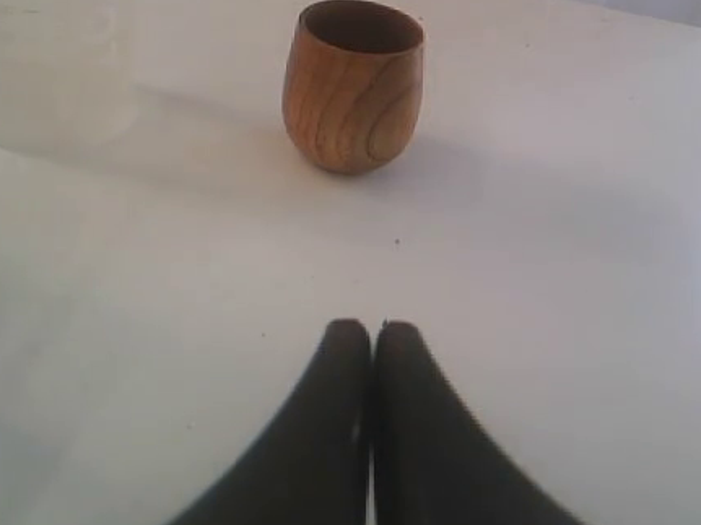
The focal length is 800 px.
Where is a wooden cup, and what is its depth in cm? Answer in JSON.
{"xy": [353, 90], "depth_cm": 39.7}
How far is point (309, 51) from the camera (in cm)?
40.1
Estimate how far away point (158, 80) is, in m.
0.505
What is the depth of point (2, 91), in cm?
40.4
